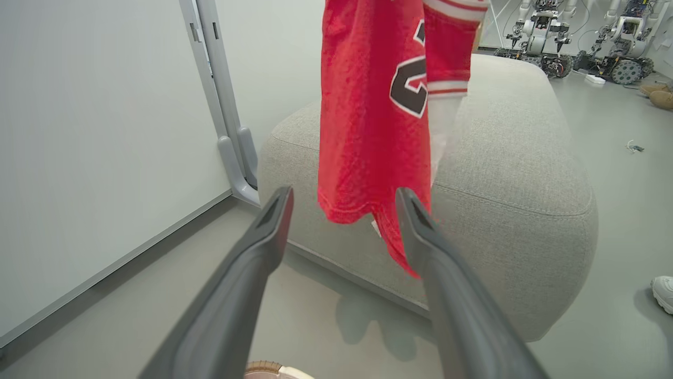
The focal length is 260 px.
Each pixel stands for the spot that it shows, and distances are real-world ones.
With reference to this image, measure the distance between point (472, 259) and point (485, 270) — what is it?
22 millimetres

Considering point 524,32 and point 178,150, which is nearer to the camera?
point 178,150

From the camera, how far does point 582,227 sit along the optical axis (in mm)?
295

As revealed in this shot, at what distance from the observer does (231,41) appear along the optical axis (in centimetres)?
64.6

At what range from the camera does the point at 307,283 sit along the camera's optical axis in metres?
0.619

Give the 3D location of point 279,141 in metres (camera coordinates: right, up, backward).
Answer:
(-0.111, 0.114, -0.486)

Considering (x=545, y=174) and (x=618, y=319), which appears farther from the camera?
(x=618, y=319)

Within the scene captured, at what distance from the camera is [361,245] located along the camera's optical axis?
442 mm

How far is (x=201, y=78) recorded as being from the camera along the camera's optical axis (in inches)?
24.21

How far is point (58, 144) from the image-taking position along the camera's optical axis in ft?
1.407

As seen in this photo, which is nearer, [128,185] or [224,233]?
[128,185]

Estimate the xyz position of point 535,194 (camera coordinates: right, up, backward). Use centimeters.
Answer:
(24.7, 0.8, -31.4)

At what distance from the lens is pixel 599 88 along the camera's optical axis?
2.169 meters

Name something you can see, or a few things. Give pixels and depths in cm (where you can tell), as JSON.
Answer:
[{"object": "shoe", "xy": [663, 292]}, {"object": "seat", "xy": [516, 174], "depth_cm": 33.3}, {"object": "jersey", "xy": [373, 121]}]

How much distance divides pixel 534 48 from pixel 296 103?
9.496 feet

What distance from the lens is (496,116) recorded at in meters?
0.450

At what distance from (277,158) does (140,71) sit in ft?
1.144

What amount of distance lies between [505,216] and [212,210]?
808 mm
